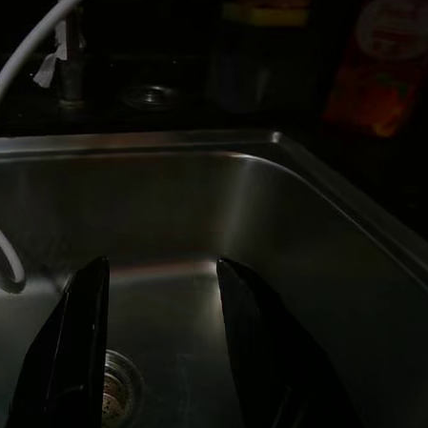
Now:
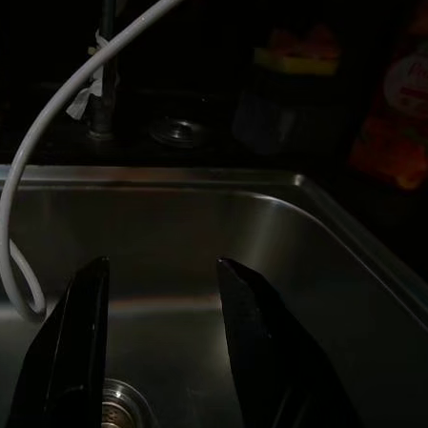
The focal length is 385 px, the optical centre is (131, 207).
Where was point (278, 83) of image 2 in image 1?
[249, 37]
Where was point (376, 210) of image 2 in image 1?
[353, 158]
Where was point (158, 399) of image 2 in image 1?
[148, 365]
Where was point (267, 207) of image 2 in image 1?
[245, 165]
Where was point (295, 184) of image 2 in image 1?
[273, 141]
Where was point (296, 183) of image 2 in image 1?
[274, 140]
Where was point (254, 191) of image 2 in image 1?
[230, 150]
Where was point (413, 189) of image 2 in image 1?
[390, 136]
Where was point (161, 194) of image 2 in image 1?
[137, 159]
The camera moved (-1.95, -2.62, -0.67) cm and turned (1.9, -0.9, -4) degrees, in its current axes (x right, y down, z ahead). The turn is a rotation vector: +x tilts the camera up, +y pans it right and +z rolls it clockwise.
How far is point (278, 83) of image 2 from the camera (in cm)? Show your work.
In image 1: (249, 37)
Lens distortion: small
Corrected for the turn = (249, 37) rotated by (-1.9, 0.9, 4) degrees = (265, 60)
Shift in y = 60 - 83 = -23 px
Pixels from centre = 60 - 207 = -147 px
Depth = (focal length * move down - pixels from centre * move ahead) / shift = (385 * (-2.62) - (-147) * (-0.67)) / (-23) = (-1008.7 - 98.49) / (-23) = -1107.19 / (-23) = 48.1 cm
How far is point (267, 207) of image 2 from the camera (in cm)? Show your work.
In image 1: (245, 165)
Lens distortion: small
Corrected for the turn = (245, 165) rotated by (-1.9, 0.9, 4) degrees = (254, 186)
Shift in y = 186 - 207 = -21 px
Pixels from centre = 186 - 207 = -21 px
Depth = (focal length * move down - pixels from centre * move ahead) / shift = (385 * (-2.62) - (-21) * (-0.67)) / (-21) = (-1008.7 - 14.07) / (-21) = -1022.77 / (-21) = 48.7 cm
